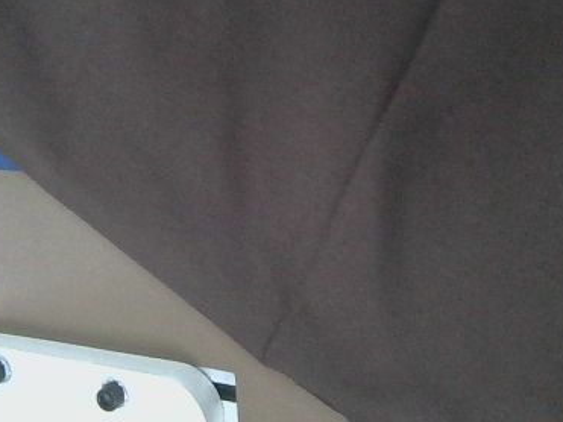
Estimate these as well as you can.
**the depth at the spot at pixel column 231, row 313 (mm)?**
262mm.

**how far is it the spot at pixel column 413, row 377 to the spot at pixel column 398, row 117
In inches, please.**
3.5in.

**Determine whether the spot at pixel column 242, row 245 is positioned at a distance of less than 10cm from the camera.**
No.

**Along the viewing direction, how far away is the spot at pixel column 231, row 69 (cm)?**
24.3cm.

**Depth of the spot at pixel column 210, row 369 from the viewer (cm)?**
27.6cm.

